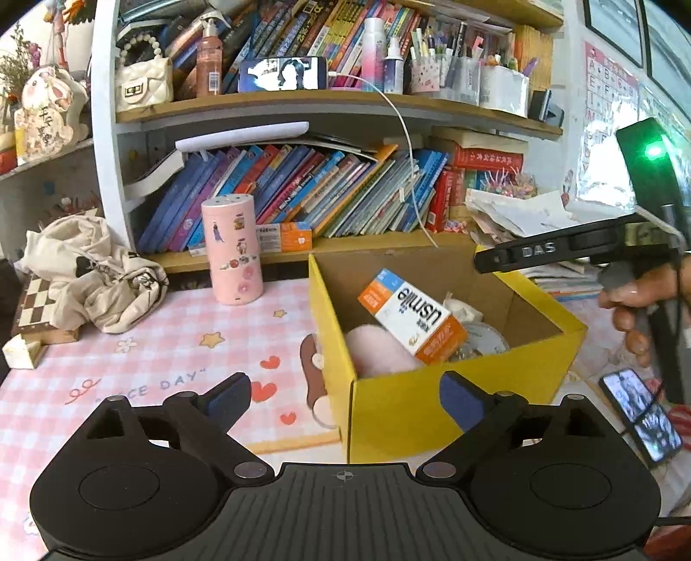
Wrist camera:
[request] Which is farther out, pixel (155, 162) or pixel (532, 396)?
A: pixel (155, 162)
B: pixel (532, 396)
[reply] A
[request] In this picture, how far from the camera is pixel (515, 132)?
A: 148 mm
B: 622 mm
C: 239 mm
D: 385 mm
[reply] B
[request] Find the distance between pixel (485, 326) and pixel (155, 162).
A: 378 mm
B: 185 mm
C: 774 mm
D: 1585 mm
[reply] C
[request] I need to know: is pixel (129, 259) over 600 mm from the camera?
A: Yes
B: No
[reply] B
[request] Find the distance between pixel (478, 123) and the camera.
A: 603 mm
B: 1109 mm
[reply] A
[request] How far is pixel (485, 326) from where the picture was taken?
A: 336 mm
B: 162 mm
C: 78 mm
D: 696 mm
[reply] A
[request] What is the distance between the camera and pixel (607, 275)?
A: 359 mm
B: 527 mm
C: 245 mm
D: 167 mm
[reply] D
